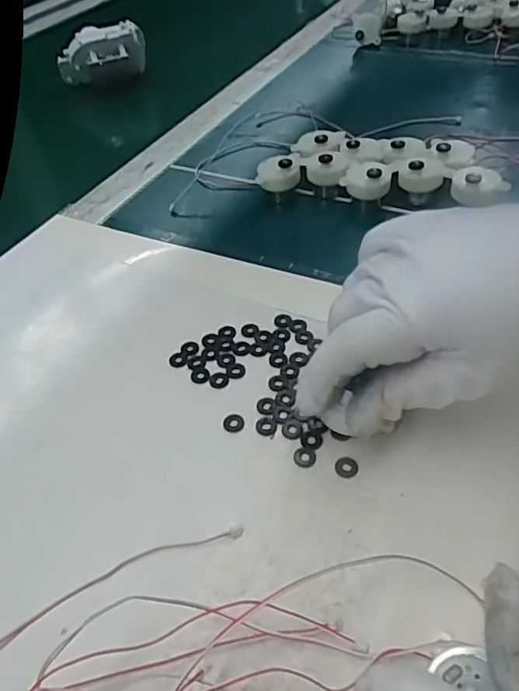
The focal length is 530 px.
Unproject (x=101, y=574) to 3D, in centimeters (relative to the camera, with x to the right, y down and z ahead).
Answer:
(-6.8, 9.8, 22.7)

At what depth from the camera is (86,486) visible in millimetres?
257

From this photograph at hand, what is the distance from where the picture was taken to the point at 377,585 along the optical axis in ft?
0.705

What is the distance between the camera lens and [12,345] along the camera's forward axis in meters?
0.324

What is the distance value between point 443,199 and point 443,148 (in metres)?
0.038

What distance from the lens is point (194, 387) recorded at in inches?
11.54

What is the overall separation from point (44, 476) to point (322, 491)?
136mm

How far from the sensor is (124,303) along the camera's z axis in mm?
346

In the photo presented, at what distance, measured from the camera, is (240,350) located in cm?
30.8

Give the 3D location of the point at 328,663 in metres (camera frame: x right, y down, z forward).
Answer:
(0.026, 0.118, 0.197)

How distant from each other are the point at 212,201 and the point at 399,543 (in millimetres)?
298

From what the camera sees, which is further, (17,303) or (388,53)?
(388,53)

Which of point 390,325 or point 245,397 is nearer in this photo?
point 390,325

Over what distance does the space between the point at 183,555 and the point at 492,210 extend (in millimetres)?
201

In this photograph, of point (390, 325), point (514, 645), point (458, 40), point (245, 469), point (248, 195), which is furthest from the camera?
point (458, 40)

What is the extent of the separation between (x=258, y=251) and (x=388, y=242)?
0.145 m

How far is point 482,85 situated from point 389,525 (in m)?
0.468

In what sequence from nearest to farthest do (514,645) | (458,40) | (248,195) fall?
(514,645)
(248,195)
(458,40)

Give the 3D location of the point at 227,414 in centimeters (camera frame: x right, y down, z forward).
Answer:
(-1.7, 3.6, 27.7)

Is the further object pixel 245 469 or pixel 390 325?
pixel 245 469

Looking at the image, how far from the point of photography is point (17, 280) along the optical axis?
362 mm

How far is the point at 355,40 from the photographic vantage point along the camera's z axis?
1.978ft

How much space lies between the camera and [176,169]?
45.9cm
